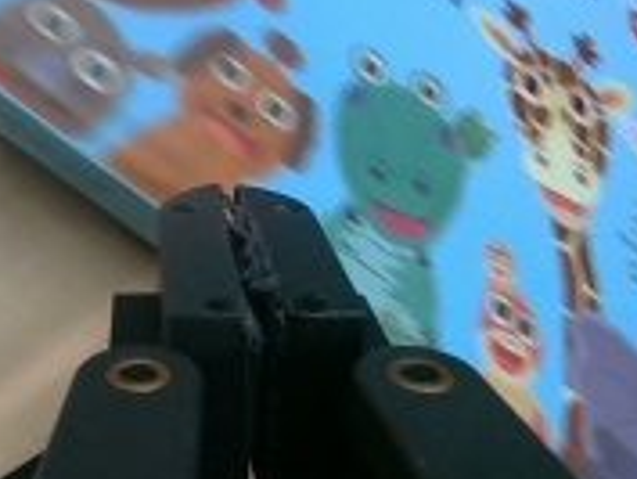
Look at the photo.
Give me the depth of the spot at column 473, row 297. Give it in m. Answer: Its depth is about 0.152 m.
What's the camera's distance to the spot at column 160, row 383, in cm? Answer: Somewhere near 6.8 cm.
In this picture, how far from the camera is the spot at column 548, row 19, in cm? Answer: Estimated at 20.2 cm.
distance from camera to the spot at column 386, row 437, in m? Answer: Depth: 0.067 m.
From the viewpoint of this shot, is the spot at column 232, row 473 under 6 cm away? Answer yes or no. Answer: No.
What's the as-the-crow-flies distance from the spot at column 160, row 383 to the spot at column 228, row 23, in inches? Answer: 3.2 in
